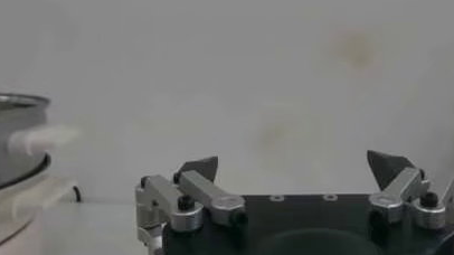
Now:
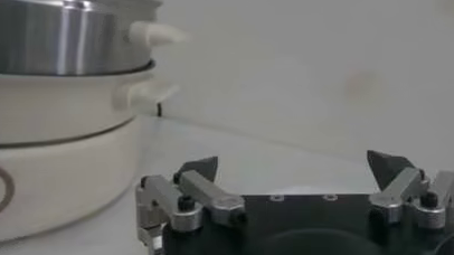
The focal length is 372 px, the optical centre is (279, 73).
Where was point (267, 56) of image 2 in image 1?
[182, 123]
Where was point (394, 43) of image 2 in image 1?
[296, 93]
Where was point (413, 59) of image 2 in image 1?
[316, 105]
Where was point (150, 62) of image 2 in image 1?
[44, 160]
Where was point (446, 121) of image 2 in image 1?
[356, 156]
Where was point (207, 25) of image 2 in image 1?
[118, 102]
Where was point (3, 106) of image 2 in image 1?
out of view
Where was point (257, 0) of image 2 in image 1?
[164, 72]
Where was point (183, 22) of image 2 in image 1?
[95, 103]
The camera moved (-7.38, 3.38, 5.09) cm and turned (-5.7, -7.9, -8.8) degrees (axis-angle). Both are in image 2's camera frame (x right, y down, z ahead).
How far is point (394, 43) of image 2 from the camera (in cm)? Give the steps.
Match in image 1: (296, 93)
Lens distortion: small
With the camera's turn undone = (296, 93) rotated by (5.7, 7.9, 8.8) degrees = (347, 62)
Shift in x = 347 - 394 = -47 px
Pixels from centre = 347 - 279 = 68 px
Depth = (focal length * move right - pixels from centre * move ahead) / shift = (372 * (-7.38) - 68 * 5.09) / (-47) = (-2745.36 - 346.12) / (-47) = -3091.48 / (-47) = 65.8 cm
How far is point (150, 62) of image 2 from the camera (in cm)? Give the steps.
Match in image 1: (44, 160)
Lens distortion: small
With the camera's turn undone = (44, 160) rotated by (5.7, 7.9, 8.8) degrees = (106, 87)
Shift in x = 106 - 150 = -44 px
Pixels from centre = 106 - 279 = -173 px
Depth = (focal length * move right - pixels from centre * move ahead) / shift = (372 * (-7.38) - (-173) * 5.09) / (-44) = (-2745.36 - (-880.57)) / (-44) = -1864.79 / (-44) = 42.4 cm
